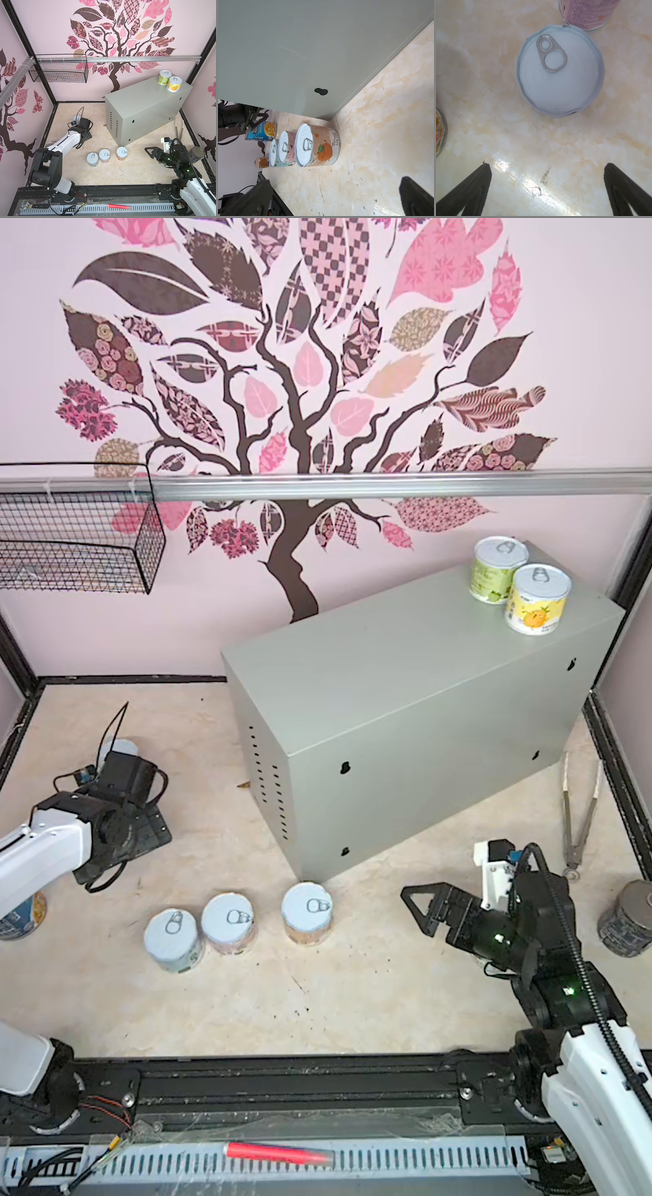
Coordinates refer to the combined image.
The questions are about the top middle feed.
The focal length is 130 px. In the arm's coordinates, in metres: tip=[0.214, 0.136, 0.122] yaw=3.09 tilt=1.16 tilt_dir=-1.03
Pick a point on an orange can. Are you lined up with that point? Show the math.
Orange can: at (317, 145)
Spot straight below the gripper: (407, 177)
Offset right in the picture ≈ -0.117 m
Offset up in the picture ≈ 0.044 m
Picture right, in the arm's axes = (cos(yaw), sin(yaw)) = (cos(3.09), sin(3.09)) = (-0.999, 0.052)
Picture up, in the arm's axes = (-sin(yaw), cos(yaw)) = (-0.052, -0.999)
Move = offset right · picture right + offset up · picture up = -0.117 · (-0.999, 0.052) + 0.044 · (-0.052, -0.999) = (0.115, -0.050) m
Goal = tip + move = (0.214, 0.136) + (0.115, -0.050) = (0.329, 0.086) m
Distance to move = √(0.115² + (-0.050)²) = 0.125 m
Lined up (within 0.02 m)? 0.125 ≥ 0.02, so no
